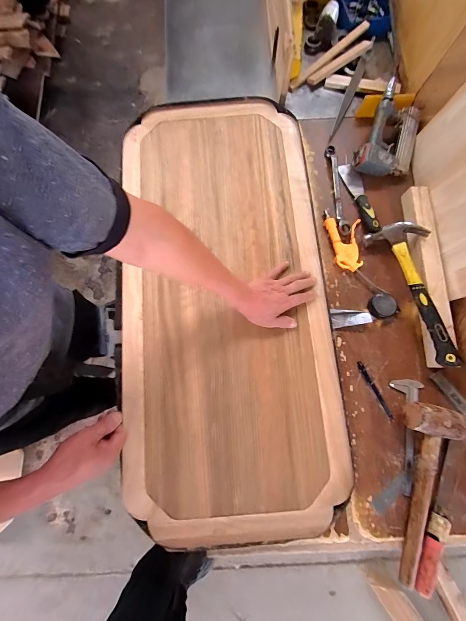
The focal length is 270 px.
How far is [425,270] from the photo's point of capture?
1.997 feet

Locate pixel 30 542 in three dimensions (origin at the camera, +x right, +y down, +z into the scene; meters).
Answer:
(-0.923, 1.061, 1.226)

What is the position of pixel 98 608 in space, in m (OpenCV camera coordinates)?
(-0.573, 1.267, 1.143)

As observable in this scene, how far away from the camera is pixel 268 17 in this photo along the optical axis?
763 mm

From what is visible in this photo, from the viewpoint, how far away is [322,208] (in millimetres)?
678

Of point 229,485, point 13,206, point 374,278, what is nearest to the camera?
point 13,206

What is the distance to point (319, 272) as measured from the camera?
0.601 meters

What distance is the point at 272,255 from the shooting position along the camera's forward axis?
61.2cm

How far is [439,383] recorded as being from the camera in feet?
1.901

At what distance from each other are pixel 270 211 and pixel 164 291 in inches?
12.12

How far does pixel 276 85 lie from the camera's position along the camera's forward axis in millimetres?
734

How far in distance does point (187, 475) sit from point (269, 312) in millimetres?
358

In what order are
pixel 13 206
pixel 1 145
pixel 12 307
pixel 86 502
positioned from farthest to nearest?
pixel 86 502 > pixel 12 307 > pixel 13 206 > pixel 1 145

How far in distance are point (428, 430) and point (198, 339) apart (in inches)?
18.88

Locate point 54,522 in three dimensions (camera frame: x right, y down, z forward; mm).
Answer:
(-832, 988, 1251)

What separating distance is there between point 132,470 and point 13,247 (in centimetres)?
47.5

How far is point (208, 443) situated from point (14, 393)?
342 mm

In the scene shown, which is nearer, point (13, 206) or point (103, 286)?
point (13, 206)

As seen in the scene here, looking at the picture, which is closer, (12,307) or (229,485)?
(12,307)

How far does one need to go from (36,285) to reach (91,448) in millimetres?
265

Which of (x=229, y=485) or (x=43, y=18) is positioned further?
(x=43, y=18)

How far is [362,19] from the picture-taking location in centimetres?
77.2

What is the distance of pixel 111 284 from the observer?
56.52 inches
